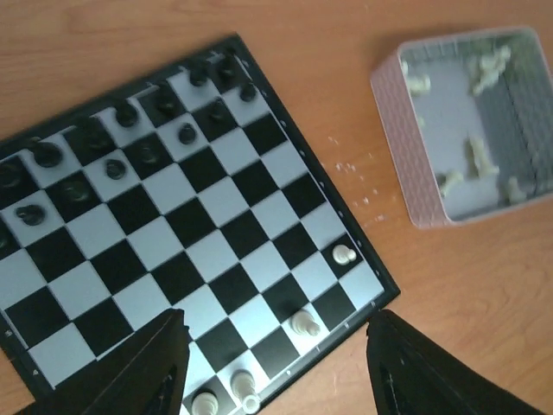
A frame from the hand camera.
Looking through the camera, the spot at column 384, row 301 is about 30.5 cm away.
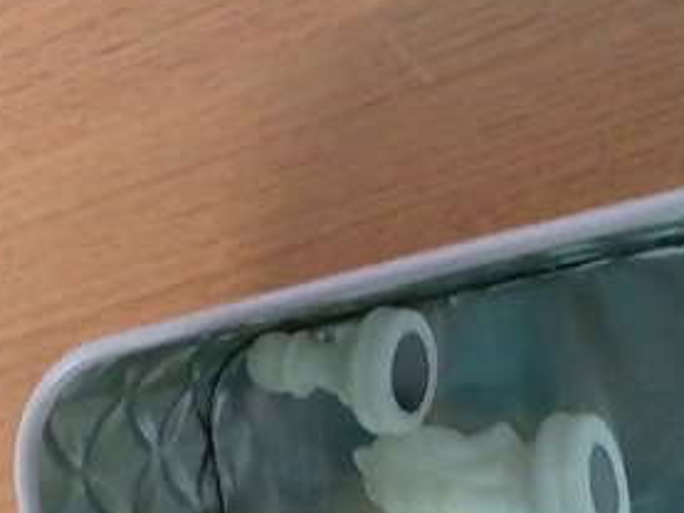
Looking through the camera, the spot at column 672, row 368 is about 12.1 cm away.
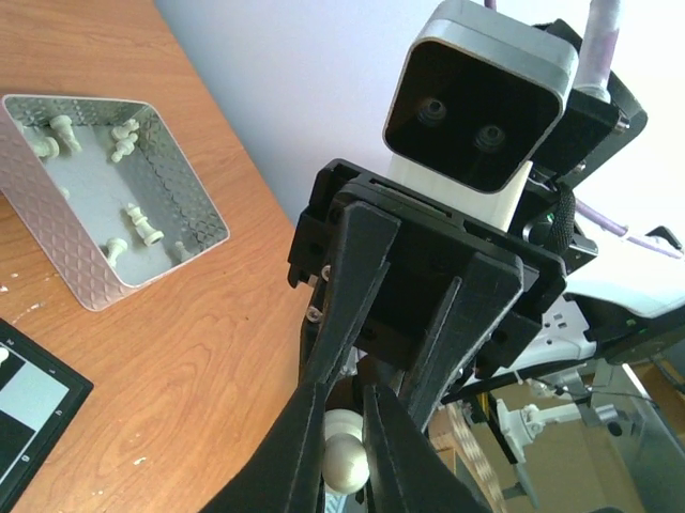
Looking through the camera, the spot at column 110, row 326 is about 35.1 cm away.
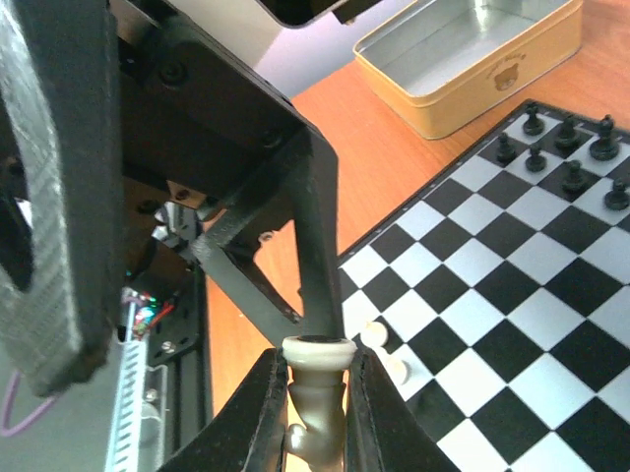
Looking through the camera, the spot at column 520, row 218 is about 29.2 cm away.
